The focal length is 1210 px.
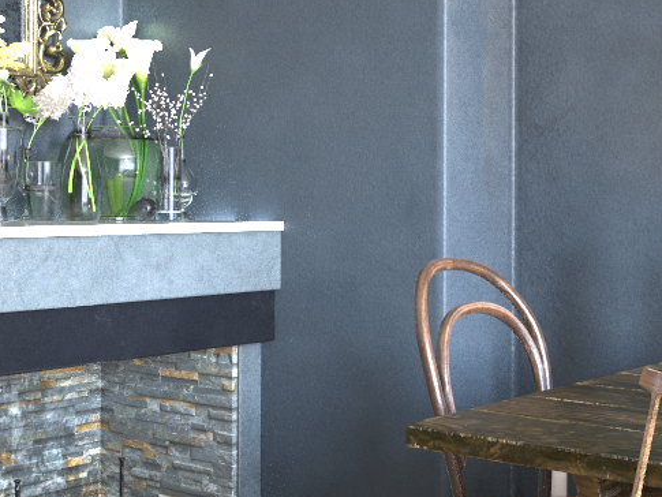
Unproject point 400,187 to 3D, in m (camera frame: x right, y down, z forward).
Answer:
(0.16, -0.14, 2.82)

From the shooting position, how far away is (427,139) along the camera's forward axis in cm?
276

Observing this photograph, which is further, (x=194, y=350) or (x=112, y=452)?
(x=112, y=452)

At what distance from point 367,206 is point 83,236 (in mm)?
691

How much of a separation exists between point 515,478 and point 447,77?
3.29 feet

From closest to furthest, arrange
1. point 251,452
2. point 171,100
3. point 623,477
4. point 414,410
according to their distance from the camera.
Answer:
point 623,477 → point 414,410 → point 251,452 → point 171,100

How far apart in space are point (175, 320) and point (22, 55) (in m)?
0.79

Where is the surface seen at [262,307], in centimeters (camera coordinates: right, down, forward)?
(-17, 15, 304)

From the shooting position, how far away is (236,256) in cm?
294

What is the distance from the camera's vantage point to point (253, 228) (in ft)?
9.72

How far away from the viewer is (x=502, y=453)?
5.11 feet

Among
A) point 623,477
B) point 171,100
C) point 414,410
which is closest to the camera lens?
point 623,477

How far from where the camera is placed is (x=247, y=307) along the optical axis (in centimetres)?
300

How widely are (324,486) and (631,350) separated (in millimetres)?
811

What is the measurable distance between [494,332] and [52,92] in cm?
127

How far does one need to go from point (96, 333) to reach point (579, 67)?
4.18 feet

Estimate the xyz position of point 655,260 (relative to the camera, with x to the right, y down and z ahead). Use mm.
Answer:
(735, 25, 2745)

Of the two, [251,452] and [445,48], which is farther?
[251,452]

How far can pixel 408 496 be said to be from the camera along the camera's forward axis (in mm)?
2830

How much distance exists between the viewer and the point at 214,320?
2.91 metres

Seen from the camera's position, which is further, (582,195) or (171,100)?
(171,100)

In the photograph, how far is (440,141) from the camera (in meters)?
2.74

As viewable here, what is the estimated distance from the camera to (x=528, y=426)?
5.39 feet
